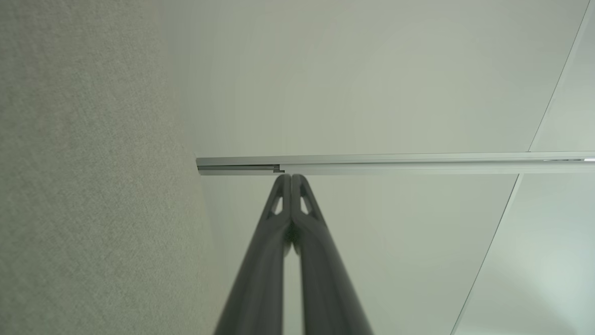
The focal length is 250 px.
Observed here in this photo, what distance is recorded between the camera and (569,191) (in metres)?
0.730

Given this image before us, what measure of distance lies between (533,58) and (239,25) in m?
0.760

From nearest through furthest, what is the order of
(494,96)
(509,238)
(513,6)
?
(513,6) → (494,96) → (509,238)

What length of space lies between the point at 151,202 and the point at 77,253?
9.5cm

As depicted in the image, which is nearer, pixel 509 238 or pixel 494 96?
pixel 494 96

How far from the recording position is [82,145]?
18.5 centimetres

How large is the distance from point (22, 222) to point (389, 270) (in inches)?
37.76

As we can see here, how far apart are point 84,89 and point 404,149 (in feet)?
2.378

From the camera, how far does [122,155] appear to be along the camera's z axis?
0.748ft

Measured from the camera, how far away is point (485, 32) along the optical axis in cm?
59.3

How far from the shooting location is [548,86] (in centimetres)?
64.9

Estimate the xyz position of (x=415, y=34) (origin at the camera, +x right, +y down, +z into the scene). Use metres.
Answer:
(0.290, -0.326, 0.594)

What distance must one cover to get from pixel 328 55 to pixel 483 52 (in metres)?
0.398

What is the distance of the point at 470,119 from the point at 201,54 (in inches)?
29.44

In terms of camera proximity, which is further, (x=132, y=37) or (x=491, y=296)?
(x=491, y=296)

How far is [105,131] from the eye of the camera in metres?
0.208

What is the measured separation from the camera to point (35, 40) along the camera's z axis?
14.8 cm

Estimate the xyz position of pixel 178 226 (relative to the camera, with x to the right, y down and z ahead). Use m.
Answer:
(-0.158, 0.079, 0.330)

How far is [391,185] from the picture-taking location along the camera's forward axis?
2.545 feet

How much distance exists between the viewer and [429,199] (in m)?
0.796

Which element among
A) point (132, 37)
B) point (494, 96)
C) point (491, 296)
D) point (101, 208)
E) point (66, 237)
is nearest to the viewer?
point (66, 237)

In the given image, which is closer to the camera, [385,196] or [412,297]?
[385,196]

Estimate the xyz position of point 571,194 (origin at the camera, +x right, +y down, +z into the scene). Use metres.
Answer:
(0.858, 0.084, 0.733)
